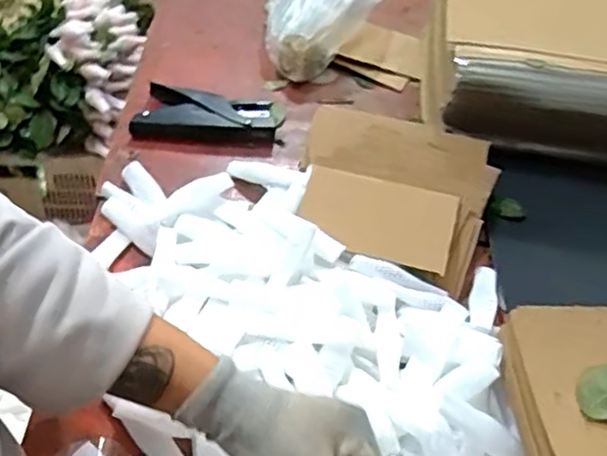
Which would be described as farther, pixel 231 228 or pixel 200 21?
pixel 200 21

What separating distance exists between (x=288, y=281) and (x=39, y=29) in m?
1.02

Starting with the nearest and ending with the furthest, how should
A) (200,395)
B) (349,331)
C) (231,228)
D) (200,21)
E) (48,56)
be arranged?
(200,395) → (349,331) → (231,228) → (200,21) → (48,56)

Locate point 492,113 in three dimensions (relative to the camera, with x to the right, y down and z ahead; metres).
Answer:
(0.189, -0.114, 0.702)

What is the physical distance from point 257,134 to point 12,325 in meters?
0.43

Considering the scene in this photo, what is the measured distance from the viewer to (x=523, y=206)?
0.71 metres

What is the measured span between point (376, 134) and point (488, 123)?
121 millimetres

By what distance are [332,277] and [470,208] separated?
0.538 ft

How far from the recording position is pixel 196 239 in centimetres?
60.7

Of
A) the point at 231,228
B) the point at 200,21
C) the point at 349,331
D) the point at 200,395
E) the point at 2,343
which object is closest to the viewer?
the point at 2,343

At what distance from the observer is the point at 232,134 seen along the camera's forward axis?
74.1 cm

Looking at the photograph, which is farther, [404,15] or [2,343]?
[404,15]

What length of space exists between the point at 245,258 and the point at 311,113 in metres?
0.24

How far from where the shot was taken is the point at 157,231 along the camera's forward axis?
60.7 centimetres

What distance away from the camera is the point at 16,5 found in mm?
2469

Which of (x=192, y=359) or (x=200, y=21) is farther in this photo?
(x=200, y=21)

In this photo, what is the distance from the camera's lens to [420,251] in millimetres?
674

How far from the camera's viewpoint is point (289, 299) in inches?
21.98

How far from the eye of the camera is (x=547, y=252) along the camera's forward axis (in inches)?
26.74

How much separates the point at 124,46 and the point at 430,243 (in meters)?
0.95

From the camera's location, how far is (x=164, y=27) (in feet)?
2.89

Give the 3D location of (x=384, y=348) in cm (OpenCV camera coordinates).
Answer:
(6.6, 10.0, 55.1)

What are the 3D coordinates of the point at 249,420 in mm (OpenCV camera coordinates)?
(-32, 113, 379)
